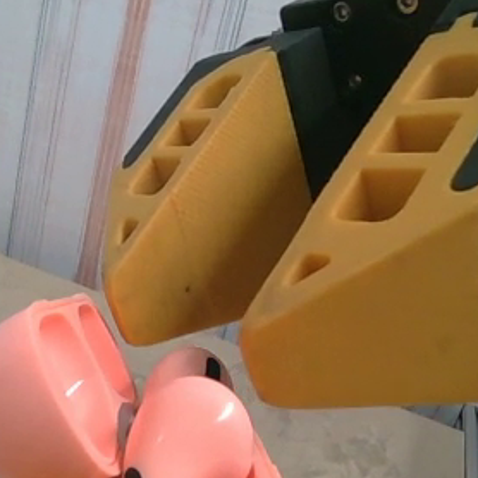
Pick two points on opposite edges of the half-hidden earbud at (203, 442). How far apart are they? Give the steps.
Physical size ≈ 1.5 cm
Edge pixels: (126, 442), (255, 442)
Apparent size = 255 - 126 = 129 px
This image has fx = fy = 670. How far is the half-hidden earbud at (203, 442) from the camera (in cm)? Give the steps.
Distance = focal length * physical size / apparent size = 670 * 1.5 / 129 = 7.8 cm
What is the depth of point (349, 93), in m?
0.15
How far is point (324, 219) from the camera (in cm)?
9.8
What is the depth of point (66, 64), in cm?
78.9
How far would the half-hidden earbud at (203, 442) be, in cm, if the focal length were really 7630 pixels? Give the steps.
Distance = focal length * physical size / apparent size = 7630 * 1.5 / 129 = 88.7 cm
